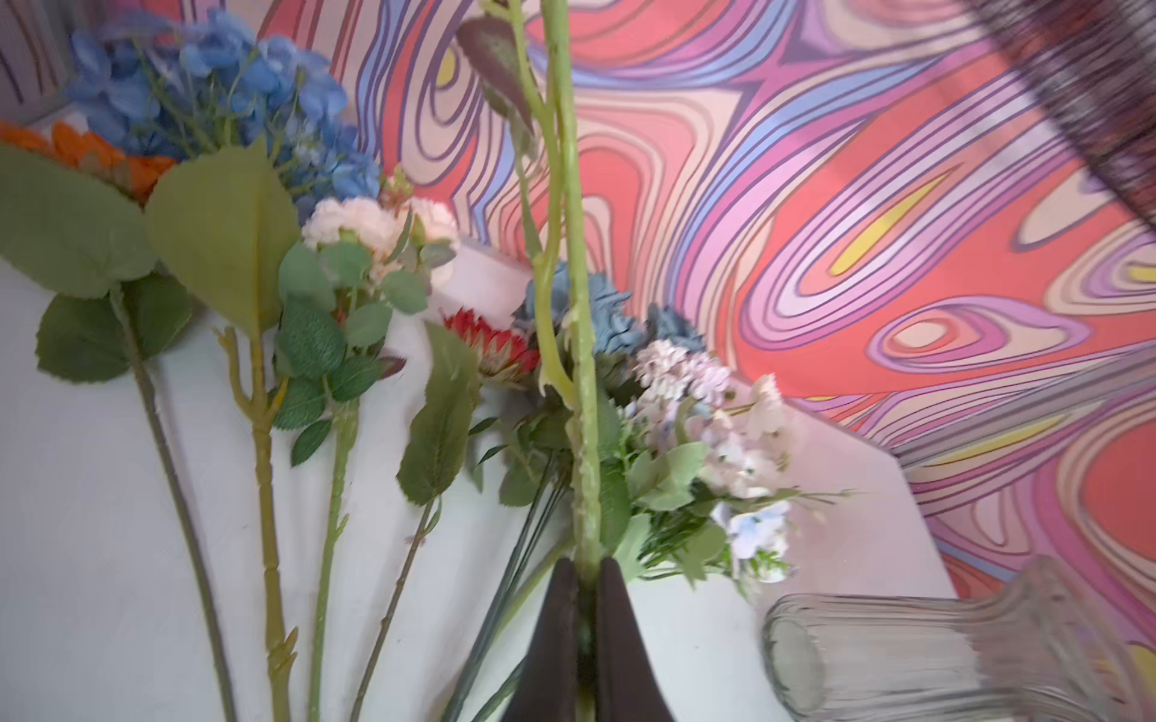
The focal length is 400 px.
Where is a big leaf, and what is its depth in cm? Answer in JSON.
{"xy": [223, 214], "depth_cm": 25.0}
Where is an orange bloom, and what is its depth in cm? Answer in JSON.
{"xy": [122, 171], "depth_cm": 23.7}
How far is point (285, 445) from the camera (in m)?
0.27
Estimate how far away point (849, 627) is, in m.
0.33
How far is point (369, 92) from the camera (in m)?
0.38
